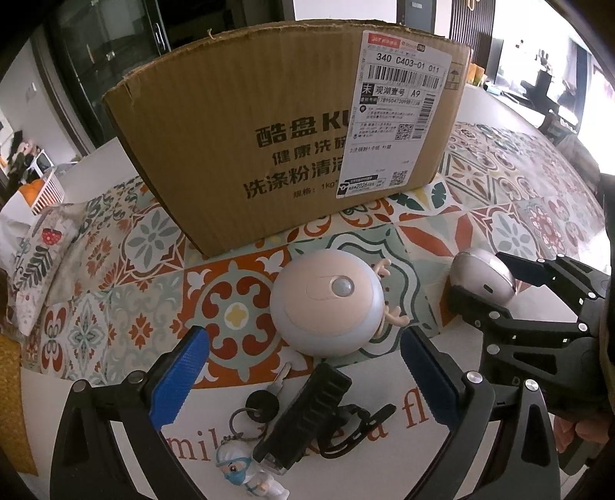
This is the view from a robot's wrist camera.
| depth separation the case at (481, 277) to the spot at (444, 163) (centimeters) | 10.4 |
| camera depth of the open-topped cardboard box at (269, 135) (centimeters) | 11.6 |
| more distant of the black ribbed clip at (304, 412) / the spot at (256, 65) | black ribbed clip at (304, 412) |
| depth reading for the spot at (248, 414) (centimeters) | 12.6 |
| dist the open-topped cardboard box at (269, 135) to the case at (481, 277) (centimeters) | 16.5 |
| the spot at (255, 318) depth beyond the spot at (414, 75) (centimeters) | 6.3 |
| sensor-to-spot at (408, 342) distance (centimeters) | 10.3 |
